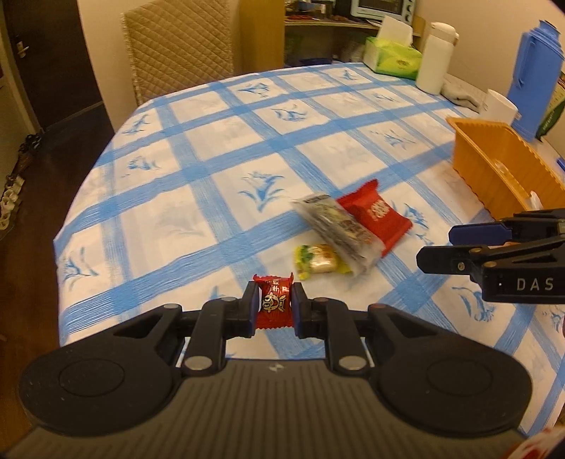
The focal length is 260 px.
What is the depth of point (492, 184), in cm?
24.0
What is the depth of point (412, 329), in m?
0.075
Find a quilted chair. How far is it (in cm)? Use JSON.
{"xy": [180, 46], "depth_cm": 82.0}
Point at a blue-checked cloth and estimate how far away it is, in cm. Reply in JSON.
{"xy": [226, 148], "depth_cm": 32.5}
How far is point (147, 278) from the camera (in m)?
0.213
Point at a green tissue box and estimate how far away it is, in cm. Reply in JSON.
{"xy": [394, 58], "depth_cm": 50.5}
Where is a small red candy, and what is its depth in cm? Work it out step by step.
Pixel: (273, 300)
Edges: (273, 275), (276, 328)
Size in pixels = sqrt((276 - 273)^2 + (328 - 275)^2) = 53 px
Actual size: about 3.0 cm
Distance = focal length * actual size / size in pixels = 260 * 3.0 / 53 = 14.7 cm
